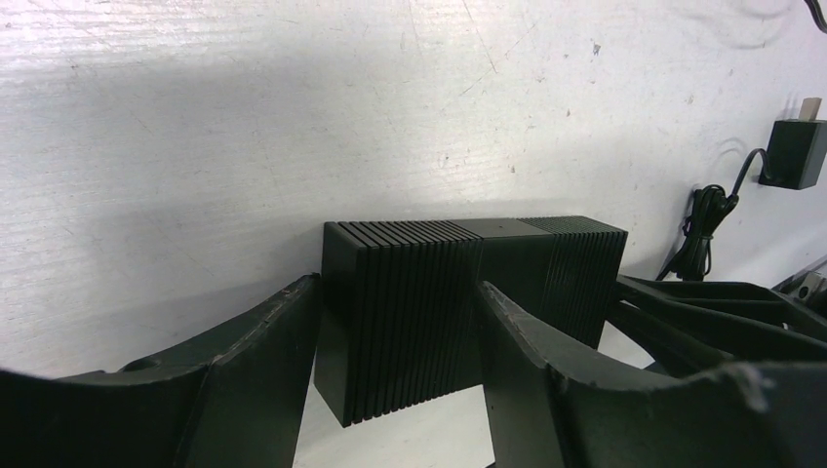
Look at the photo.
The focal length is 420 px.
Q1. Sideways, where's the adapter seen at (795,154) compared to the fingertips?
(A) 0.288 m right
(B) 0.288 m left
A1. A

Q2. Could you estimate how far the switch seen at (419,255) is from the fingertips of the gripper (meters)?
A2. 0.017 m

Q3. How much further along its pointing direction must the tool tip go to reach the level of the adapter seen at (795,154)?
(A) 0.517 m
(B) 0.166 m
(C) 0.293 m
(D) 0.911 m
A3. B

